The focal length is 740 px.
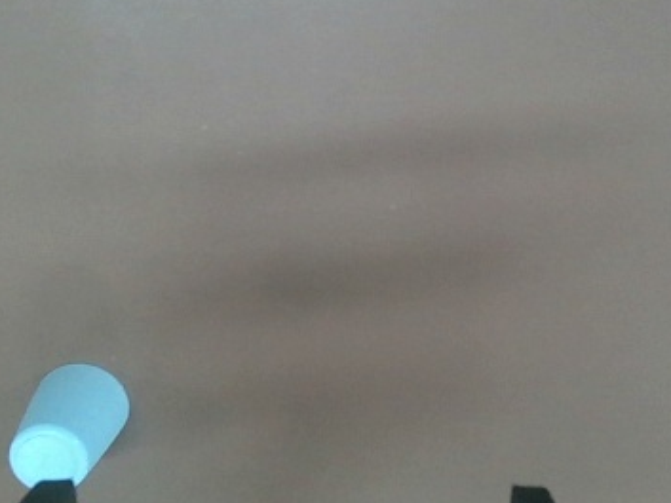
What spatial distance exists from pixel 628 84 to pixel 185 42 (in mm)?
330

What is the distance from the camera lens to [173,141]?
548mm

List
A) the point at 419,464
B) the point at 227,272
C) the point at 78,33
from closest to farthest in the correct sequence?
the point at 78,33
the point at 227,272
the point at 419,464

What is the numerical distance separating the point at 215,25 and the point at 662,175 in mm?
359

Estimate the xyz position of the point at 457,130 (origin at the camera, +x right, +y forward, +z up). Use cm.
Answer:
(9.2, 55.2, 9.2)

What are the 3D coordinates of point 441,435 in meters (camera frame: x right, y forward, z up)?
(0.091, 0.629, -0.157)

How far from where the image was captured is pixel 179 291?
583 millimetres

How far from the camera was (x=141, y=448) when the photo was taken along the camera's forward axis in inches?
24.52

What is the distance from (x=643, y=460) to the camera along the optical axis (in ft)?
2.108

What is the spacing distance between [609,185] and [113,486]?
1.574 ft

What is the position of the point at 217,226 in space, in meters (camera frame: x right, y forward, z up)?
(-0.091, 0.569, 0.019)

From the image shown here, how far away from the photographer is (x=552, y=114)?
0.551 metres

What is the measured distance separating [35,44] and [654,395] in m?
0.567

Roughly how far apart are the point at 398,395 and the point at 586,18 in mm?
331

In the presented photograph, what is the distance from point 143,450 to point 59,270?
16.9 centimetres

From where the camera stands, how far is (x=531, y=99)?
54.7 cm

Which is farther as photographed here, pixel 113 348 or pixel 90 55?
pixel 113 348

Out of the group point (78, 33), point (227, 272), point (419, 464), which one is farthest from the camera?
point (419, 464)

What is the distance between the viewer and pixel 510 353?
0.609 m

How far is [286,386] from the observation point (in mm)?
610

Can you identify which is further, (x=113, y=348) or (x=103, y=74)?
(x=113, y=348)

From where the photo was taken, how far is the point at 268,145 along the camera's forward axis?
551mm
